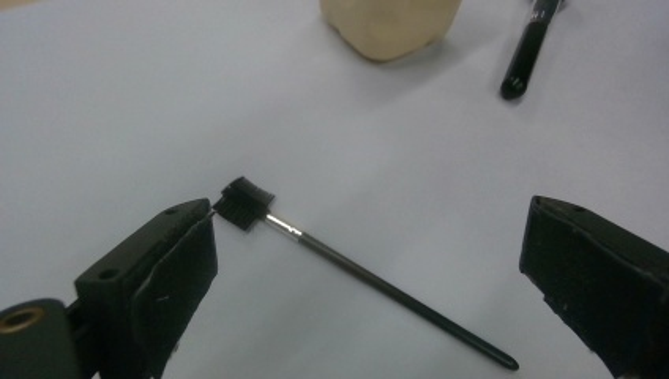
(1) Please tell me the depth of point x=475, y=333 as seen from the camera.
Options: 16 centimetres | 5 centimetres | 9 centimetres | 3 centimetres
Solution: 16 centimetres
(2) Please tell me the depth of the thin black brush seen at x=347, y=264 as seen from the camera.
Options: 8 centimetres | 17 centimetres | 12 centimetres | 24 centimetres
Solution: 17 centimetres
(3) Please tell me the depth of point x=177, y=357 as seen from the camera.
Options: 5 centimetres | 14 centimetres | 9 centimetres | 24 centimetres
Solution: 14 centimetres
(4) Please tell me the depth of point x=431, y=300 as seen from the camera.
Options: 43 centimetres | 10 centimetres | 27 centimetres | 16 centimetres
Solution: 16 centimetres
(5) Please tell me the depth of point x=483, y=285 as seen from the camera.
Options: 9 centimetres | 17 centimetres | 33 centimetres
Solution: 17 centimetres
(6) Please tell me the depth of point x=612, y=68 as seen from the camera.
Options: 17 centimetres | 26 centimetres | 41 centimetres
Solution: 26 centimetres
(7) For the log: distance between point x=475, y=333 and the thin black brush seen at x=347, y=264?
Options: 4 centimetres | 7 centimetres
Solution: 7 centimetres
